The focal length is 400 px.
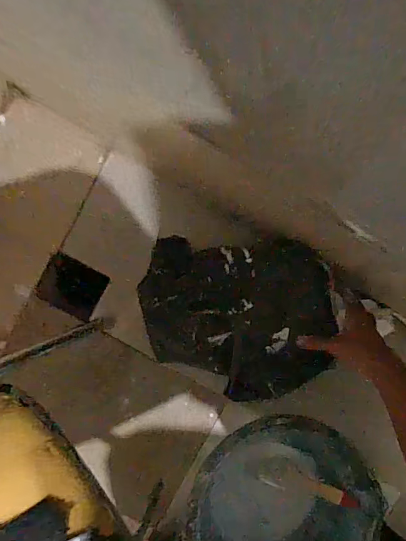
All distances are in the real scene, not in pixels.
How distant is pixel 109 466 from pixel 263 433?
0.360 meters

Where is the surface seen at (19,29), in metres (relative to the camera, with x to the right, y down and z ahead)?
(-0.264, -0.343, 0.754)

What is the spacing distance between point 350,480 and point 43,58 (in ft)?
2.731

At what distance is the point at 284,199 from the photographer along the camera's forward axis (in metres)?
0.652

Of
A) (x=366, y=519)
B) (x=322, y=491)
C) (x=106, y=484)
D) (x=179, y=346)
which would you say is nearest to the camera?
(x=366, y=519)

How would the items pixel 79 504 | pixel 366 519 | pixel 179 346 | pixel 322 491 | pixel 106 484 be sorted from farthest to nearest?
pixel 106 484 → pixel 179 346 → pixel 322 491 → pixel 366 519 → pixel 79 504

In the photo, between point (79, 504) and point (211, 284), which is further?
point (211, 284)

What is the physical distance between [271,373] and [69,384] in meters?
0.367

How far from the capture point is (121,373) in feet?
2.604

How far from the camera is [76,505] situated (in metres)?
0.375

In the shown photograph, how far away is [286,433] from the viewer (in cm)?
56.7

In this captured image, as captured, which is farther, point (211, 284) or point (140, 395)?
point (140, 395)

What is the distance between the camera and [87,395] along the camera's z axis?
753mm

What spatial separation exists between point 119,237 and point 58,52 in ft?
1.027

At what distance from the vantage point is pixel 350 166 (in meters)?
0.597

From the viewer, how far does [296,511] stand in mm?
509

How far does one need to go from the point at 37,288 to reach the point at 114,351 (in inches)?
6.86

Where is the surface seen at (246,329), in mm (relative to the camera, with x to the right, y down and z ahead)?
(75, 103, 633)

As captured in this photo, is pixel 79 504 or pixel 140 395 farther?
pixel 140 395

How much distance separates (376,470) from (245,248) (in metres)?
0.392

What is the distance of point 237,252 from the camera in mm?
672

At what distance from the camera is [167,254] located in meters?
0.692

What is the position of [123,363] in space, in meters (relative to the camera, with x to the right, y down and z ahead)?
(-0.147, 0.194, 0.795)
